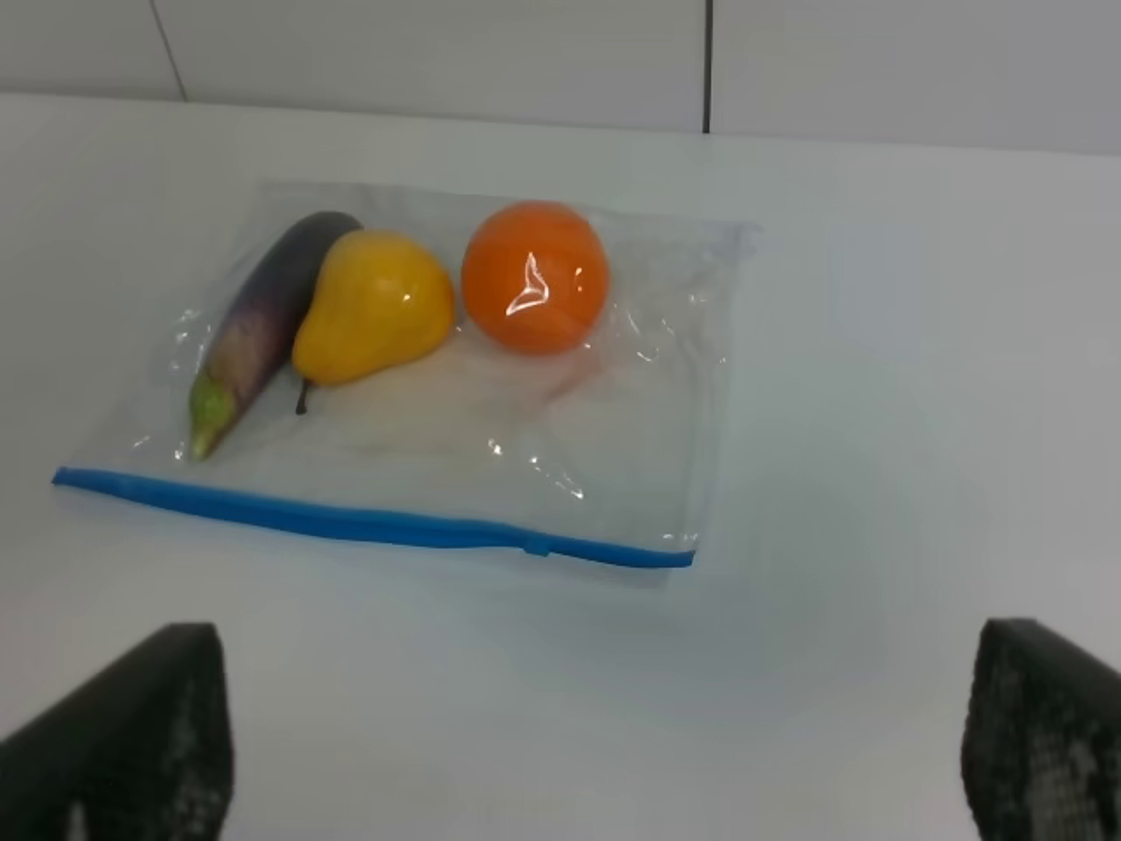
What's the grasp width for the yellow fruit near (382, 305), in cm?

6.7 centimetres.

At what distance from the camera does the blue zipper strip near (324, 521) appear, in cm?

48.9 centimetres.

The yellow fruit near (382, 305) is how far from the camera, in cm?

52.7 centimetres.

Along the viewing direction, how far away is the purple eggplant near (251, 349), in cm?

52.4 centimetres.

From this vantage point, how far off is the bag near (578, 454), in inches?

20.1 inches.

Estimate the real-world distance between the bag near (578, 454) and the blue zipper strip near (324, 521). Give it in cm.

12.2 centimetres.

